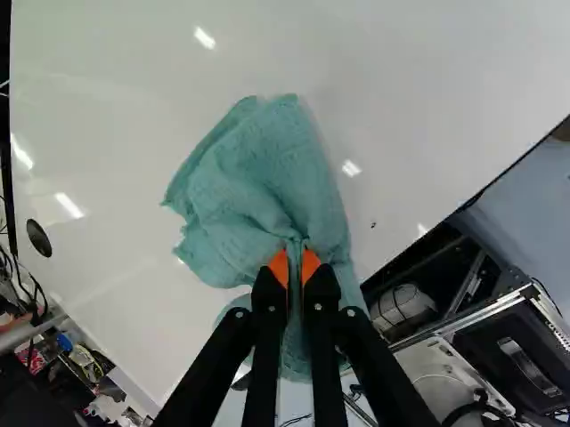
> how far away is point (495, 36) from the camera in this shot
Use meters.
Roughly 0.126 m
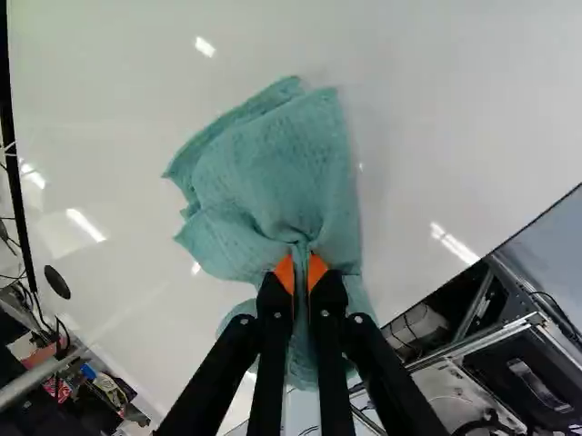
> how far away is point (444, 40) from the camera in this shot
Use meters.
Roughly 0.127 m
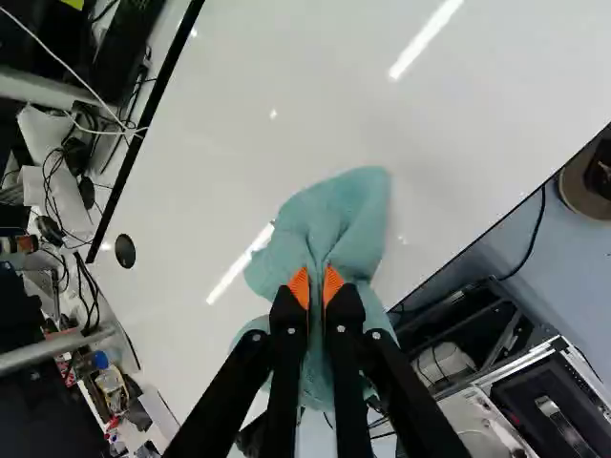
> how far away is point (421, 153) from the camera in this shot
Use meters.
Roughly 0.282 m
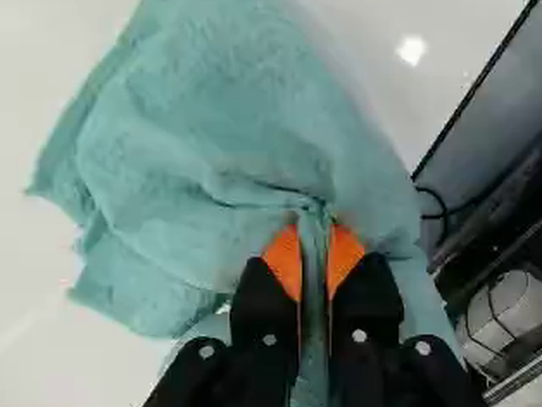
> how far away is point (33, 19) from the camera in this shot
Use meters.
Roughly 0.231 m
